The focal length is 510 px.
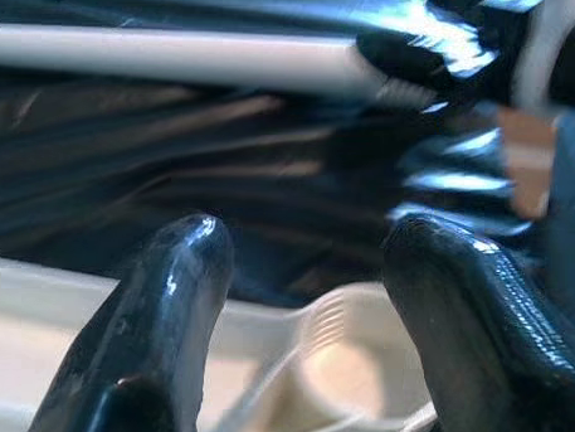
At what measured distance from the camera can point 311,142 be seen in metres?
0.32

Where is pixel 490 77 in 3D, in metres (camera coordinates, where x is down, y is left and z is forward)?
(-0.079, -0.116, 0.290)

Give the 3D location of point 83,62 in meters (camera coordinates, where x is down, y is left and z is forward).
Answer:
(-0.116, 0.153, 0.371)

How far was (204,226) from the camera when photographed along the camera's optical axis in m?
0.09

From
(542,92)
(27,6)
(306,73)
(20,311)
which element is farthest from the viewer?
(27,6)

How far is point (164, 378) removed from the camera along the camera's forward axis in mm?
62

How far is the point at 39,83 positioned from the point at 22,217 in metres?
0.14

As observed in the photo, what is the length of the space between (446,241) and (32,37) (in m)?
0.39

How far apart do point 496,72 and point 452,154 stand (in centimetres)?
5.2

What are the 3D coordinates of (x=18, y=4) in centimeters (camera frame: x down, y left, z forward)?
(-19.3, 24.5, 44.2)

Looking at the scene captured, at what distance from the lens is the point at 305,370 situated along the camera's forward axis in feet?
0.62

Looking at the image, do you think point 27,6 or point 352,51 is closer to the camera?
point 352,51

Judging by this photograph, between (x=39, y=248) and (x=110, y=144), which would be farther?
(x=110, y=144)

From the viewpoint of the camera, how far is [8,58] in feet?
1.22

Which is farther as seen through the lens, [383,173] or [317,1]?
[317,1]

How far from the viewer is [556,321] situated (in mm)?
64

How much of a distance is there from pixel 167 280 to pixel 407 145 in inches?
10.32

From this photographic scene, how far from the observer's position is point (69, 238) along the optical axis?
0.841 feet

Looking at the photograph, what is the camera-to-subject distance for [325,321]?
207 millimetres

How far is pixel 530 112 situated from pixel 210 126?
19.2cm

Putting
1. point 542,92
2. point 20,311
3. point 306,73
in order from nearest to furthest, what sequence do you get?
point 20,311
point 542,92
point 306,73

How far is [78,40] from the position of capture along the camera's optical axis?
37.0cm

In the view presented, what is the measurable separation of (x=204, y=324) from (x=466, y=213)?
8.89 inches
